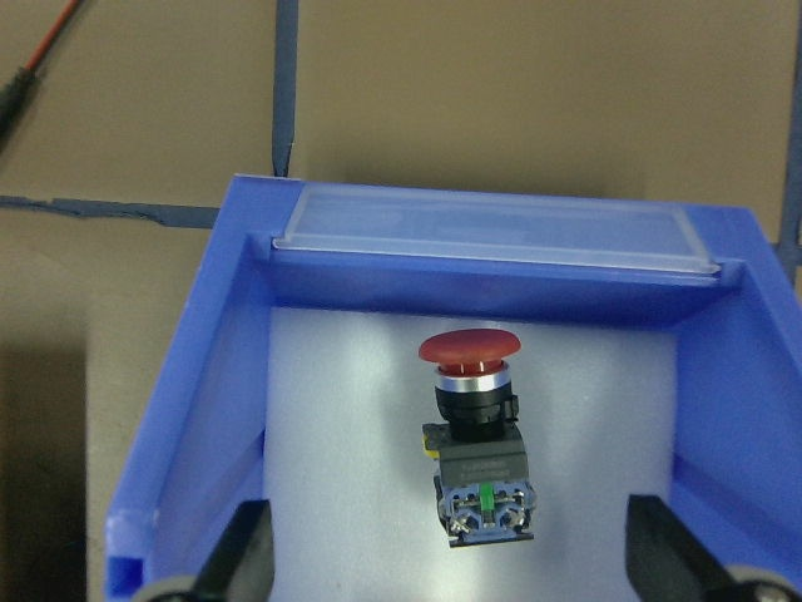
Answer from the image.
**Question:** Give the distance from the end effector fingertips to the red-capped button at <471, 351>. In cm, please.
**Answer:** 6.9 cm

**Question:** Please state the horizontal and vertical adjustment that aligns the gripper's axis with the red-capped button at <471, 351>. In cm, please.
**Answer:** right 1.3 cm, up 3.3 cm

